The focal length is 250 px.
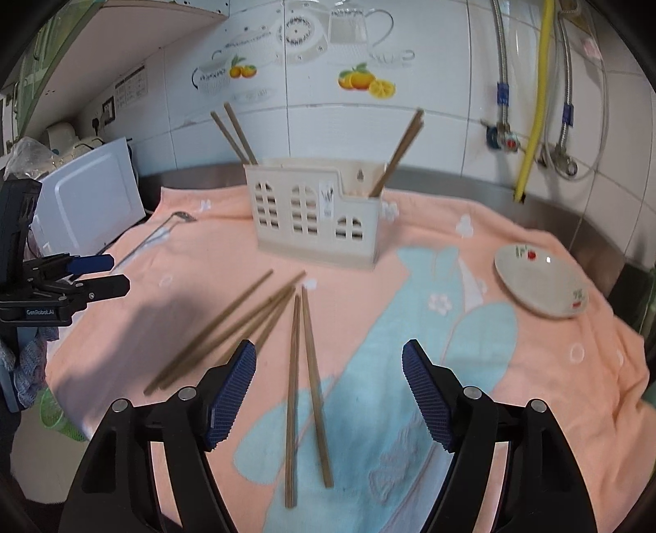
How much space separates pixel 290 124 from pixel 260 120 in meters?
0.065

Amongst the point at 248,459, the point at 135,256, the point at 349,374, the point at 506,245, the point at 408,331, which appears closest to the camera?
the point at 248,459

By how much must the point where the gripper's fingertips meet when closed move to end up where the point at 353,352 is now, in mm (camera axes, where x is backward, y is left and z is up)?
(-119, -25, -39)

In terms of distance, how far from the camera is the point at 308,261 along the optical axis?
14.68 inches

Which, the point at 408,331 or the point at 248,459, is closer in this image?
the point at 248,459

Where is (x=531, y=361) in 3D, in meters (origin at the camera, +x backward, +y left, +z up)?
(-0.208, -0.236, -0.096)

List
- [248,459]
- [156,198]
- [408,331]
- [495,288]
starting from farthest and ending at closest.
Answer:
[156,198] > [495,288] > [408,331] > [248,459]

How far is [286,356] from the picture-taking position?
245 mm

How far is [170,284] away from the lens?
1.105ft

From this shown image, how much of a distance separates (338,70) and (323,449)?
0.523 meters

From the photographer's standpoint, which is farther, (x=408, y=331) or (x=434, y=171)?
(x=434, y=171)

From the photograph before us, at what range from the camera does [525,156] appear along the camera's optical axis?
0.309 metres

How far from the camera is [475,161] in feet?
1.190

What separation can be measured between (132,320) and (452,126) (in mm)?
592

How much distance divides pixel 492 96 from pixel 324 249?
1.318 ft

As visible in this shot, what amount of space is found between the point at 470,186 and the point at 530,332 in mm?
266

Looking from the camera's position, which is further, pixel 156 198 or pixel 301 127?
pixel 156 198

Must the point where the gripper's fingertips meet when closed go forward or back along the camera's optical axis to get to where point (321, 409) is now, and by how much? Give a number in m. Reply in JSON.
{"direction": "forward", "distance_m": 0.070}

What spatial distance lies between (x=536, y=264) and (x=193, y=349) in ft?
1.765

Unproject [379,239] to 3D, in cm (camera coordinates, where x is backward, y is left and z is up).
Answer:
(-42.2, -8.9, 6.8)

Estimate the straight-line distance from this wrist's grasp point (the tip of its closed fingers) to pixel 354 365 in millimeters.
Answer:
121

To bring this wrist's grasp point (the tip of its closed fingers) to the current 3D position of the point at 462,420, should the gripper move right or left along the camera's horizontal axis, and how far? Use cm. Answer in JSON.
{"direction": "right", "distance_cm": 4.2}

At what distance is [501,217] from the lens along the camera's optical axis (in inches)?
14.58

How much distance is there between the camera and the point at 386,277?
0.344 m

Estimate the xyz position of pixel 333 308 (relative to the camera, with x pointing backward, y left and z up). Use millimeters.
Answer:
(-298, -8, -36)

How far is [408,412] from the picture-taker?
192 millimetres

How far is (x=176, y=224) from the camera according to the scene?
47.3cm
